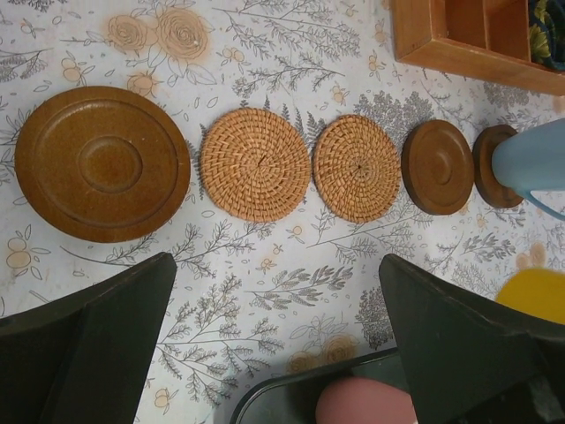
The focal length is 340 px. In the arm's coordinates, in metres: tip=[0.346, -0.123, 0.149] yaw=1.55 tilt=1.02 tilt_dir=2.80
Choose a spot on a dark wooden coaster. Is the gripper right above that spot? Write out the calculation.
Dark wooden coaster: pixel (438, 172)
Spot straight below the gripper: (198, 250)
Error right in the picture ≈ 0.267 m
Error up in the picture ≈ 0.087 m
Picture right, in the arm's axes = (cos(yaw), sin(yaw)) = (cos(1.55), sin(1.55)) = (0.021, 1.000)
Picture up, in the arm's axes = (-sin(yaw), cos(yaw)) = (-1.000, 0.021)
Move = error right * picture right + error up * picture up = 0.267 * (0.021, 1.000) + 0.087 * (-1.000, 0.021) = (-0.081, 0.269) m
Target = tip + move = (0.346, -0.123) + (-0.081, 0.269) = (0.265, 0.146) m
Distance to move = sqrt((-0.081)^2 + 0.269^2) = 0.281 m
Lined up (within 0.02 m)? 0.281 >= 0.02, so no
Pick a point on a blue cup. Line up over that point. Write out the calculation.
Blue cup: pixel (528, 162)
Spot straight below the gripper: (198, 250)
Error right in the picture ≈ 0.354 m
Error up in the picture ≈ 0.097 m
Picture right, in the arm's axes = (cos(yaw), sin(yaw)) = (cos(1.55), sin(1.55)) = (0.021, 1.000)
Picture up, in the arm's axes = (-sin(yaw), cos(yaw)) = (-1.000, 0.021)
Move = error right * picture right + error up * picture up = 0.354 * (0.021, 1.000) + 0.097 * (-1.000, 0.021) = (-0.090, 0.356) m
Target = tip + move = (0.346, -0.123) + (-0.090, 0.356) = (0.256, 0.233) m
Distance to move = sqrt((-0.090)^2 + 0.356^2) = 0.367 m
Lined up to begin with (within 0.02 m)? 0.367 >= 0.02, so no
